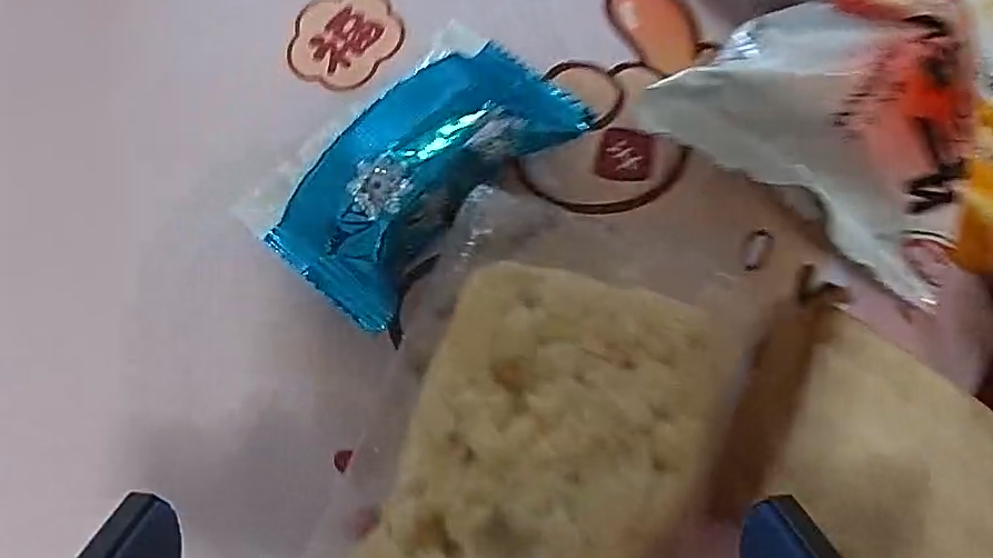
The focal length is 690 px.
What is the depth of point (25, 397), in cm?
16.1
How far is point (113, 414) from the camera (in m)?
0.158
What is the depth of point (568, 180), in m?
0.169
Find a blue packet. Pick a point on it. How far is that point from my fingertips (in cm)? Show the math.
Where the fingertips would meet: pixel (451, 488), depth ≈ 13.1 cm
Blue packet: pixel (360, 206), depth ≈ 14.8 cm
Ahead = object depth - fingertip depth = 14.8 - 13.1 = 1.7 cm
Right of the fingertips ≈ -2.0 cm
Down from the fingertips ≈ -5.8 cm
Straight-line distance = √(ahead² + right² + down²) = √(1.7² + (-2.0)² + (-5.8)²) = 6.4 cm
